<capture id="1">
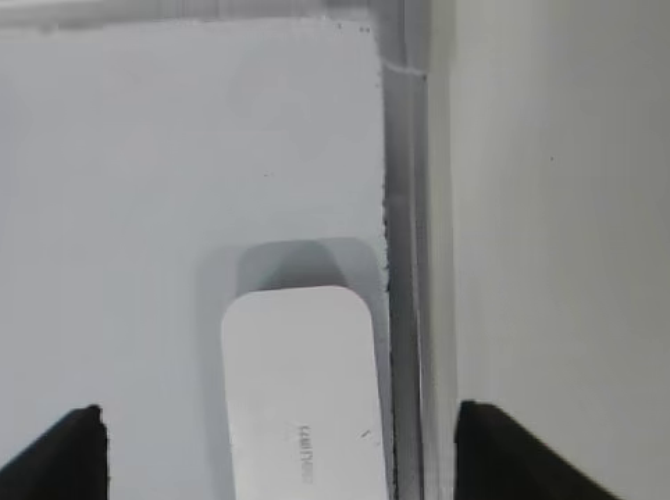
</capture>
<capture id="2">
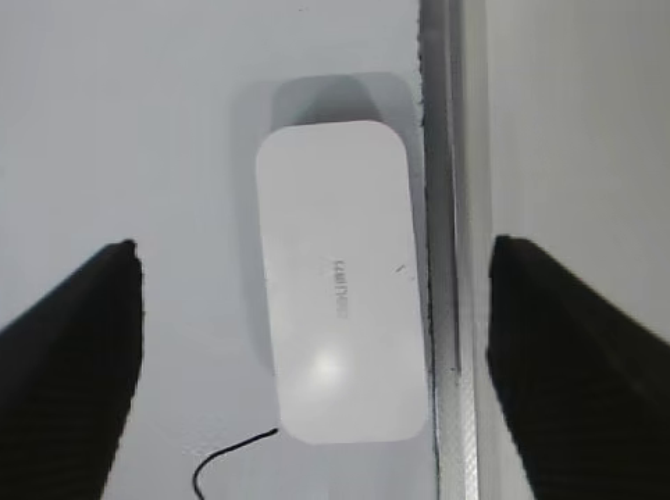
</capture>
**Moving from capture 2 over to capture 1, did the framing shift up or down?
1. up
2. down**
1.

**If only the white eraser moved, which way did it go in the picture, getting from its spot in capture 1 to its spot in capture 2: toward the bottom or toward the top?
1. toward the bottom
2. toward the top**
2.

